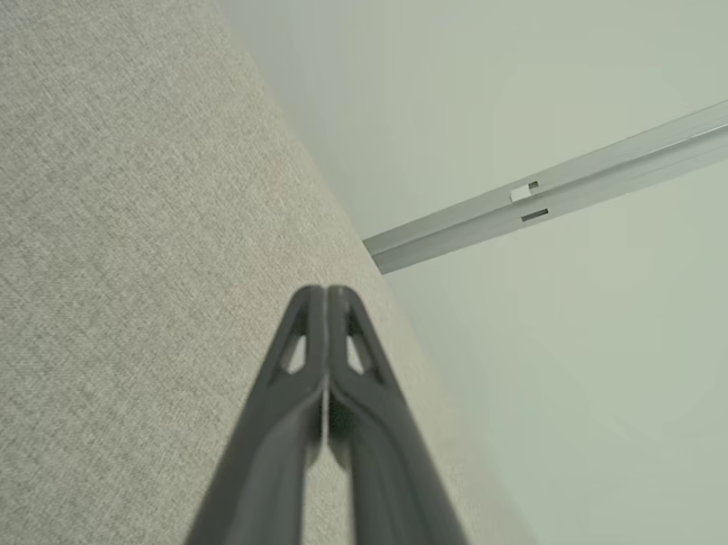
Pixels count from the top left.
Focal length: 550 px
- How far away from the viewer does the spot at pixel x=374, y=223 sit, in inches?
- 31 in
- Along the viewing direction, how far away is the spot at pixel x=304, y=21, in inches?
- 25 in
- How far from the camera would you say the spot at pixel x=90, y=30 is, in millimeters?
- 219 mm
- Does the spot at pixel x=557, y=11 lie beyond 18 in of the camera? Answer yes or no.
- yes
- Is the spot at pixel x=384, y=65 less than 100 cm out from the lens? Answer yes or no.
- yes
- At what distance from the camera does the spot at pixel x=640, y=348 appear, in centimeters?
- 88 cm
